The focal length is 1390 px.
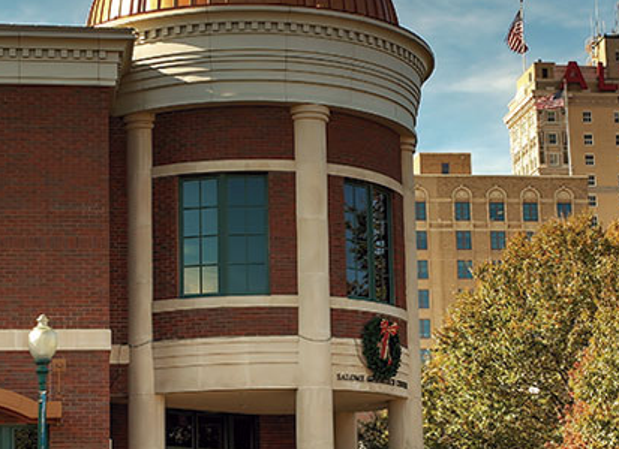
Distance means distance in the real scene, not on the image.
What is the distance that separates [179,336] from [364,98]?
18.2 feet

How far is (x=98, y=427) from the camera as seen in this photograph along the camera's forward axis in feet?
72.2

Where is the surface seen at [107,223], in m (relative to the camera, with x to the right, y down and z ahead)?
(-3.31, -0.01, 22.88)

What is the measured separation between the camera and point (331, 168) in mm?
25035

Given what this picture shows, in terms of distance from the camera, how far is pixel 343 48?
82.9ft

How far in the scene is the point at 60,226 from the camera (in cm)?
2273

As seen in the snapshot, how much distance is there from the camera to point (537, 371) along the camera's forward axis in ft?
135

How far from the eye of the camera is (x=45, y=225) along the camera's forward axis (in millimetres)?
22708

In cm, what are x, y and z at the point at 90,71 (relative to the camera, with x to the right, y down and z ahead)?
(-363, -255, 2321)

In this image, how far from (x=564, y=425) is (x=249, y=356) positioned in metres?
17.7

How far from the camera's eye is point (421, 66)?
27.3 m

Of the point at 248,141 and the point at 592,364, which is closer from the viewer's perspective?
the point at 248,141

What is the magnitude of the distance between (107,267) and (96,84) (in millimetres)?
3085

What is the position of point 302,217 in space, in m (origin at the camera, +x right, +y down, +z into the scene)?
(-0.13, -0.12, 24.22)

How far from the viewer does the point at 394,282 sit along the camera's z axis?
2618 centimetres

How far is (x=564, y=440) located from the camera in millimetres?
38619

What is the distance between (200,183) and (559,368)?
19570mm

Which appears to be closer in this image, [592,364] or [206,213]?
[206,213]

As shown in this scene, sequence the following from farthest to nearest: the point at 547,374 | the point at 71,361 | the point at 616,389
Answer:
the point at 547,374 → the point at 616,389 → the point at 71,361

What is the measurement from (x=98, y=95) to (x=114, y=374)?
4.93 metres

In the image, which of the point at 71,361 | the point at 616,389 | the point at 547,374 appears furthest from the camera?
the point at 547,374

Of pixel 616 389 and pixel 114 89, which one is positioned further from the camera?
pixel 616 389

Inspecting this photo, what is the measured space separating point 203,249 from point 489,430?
18.6 m
